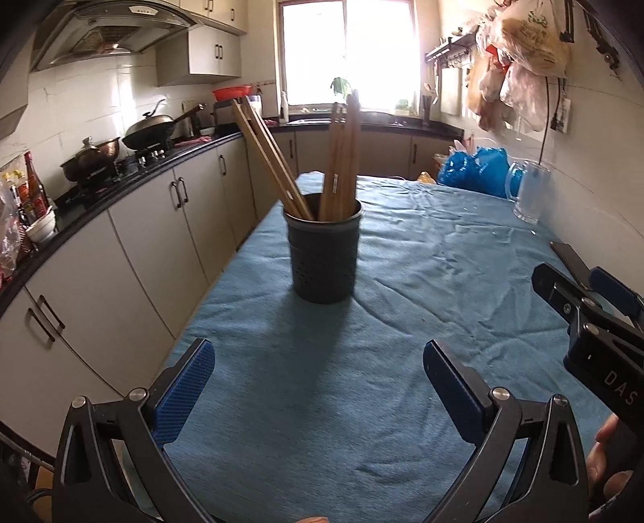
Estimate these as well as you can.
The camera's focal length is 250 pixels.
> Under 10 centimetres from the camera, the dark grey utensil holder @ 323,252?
no
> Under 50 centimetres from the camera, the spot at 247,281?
yes
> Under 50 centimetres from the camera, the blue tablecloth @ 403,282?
yes
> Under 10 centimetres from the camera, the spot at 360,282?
no
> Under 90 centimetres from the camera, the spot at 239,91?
no
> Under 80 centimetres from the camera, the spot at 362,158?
no
